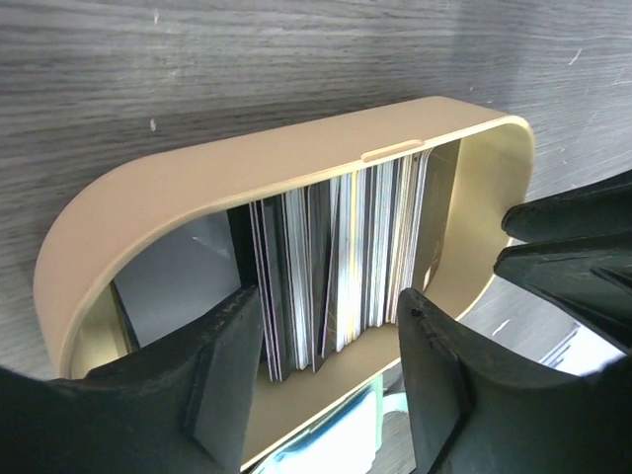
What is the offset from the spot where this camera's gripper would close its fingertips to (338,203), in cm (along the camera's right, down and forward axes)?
(0.3, -3.0, 0.1)

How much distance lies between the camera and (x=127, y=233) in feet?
0.29

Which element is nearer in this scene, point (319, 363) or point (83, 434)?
point (83, 434)

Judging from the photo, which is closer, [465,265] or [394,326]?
[394,326]

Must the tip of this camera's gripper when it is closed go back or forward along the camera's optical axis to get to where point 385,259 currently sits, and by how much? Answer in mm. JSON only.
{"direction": "forward", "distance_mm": 30}

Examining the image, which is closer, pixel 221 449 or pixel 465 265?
pixel 221 449

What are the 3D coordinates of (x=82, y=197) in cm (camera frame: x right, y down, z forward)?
(-5.9, -1.0, 11.0)

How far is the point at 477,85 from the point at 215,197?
16.3 centimetres

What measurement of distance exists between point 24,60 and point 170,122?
3.6 cm

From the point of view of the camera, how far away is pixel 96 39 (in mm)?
103

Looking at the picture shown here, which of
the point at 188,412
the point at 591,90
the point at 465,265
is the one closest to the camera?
the point at 188,412

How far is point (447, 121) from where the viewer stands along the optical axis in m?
0.14

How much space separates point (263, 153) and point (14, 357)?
93 millimetres

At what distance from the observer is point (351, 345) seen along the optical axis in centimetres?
18.6

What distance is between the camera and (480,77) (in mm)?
203

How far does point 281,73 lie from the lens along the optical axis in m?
0.14

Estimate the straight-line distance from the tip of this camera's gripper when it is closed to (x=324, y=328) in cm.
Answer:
2.9

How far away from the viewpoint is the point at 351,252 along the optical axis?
0.16 m

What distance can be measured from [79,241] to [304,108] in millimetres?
85

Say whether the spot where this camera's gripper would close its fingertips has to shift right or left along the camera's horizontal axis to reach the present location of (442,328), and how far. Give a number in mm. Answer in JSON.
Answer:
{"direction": "right", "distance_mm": 25}

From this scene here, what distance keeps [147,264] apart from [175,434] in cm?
6.5

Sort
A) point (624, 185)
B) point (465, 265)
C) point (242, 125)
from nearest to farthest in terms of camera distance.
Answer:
point (242, 125) < point (624, 185) < point (465, 265)

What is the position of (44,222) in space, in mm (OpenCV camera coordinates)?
(-71, -4, 114)

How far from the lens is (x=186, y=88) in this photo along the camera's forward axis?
12.1 centimetres

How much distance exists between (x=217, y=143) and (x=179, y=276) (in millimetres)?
41

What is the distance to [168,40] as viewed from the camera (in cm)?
11.3

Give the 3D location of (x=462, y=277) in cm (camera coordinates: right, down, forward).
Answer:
(7.5, 2.1, 21.5)
